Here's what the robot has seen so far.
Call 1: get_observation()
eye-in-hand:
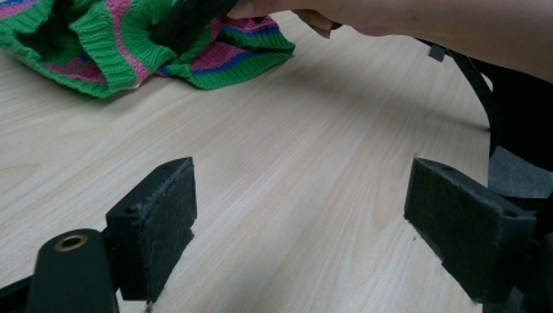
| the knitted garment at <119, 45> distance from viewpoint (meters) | 0.182 |
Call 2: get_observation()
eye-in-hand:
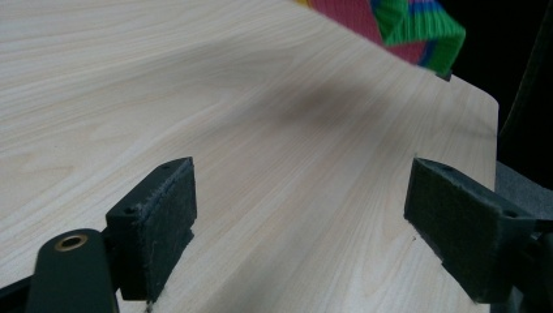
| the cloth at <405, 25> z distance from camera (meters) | 0.177 |
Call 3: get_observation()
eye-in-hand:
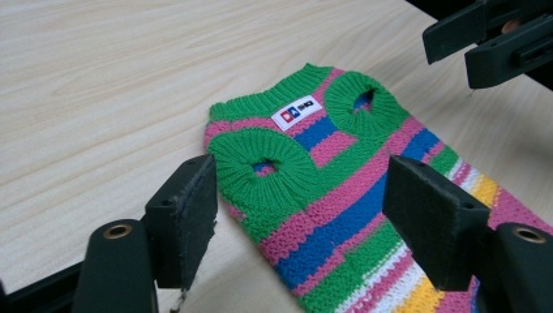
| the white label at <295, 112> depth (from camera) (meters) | 0.192 |
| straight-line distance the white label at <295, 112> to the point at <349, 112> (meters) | 0.047 |
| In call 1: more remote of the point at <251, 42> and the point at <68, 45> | point at <251, 42> |
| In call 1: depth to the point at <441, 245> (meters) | 0.080 |
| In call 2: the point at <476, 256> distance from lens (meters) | 0.067 |
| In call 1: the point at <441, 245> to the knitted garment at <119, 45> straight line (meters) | 0.205 |
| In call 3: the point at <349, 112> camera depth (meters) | 0.212 |
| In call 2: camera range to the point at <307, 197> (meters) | 0.188 |
